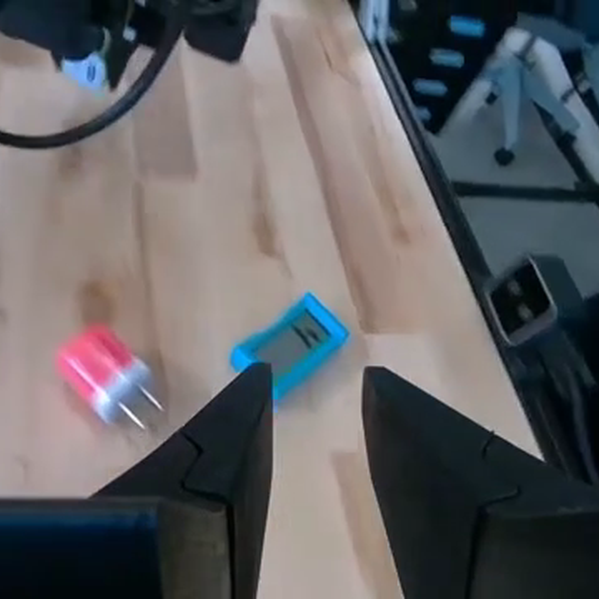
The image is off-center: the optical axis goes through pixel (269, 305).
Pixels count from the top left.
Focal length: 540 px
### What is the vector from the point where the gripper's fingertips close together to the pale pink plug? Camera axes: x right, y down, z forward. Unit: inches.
[-3.4, 0.5, 5.4]

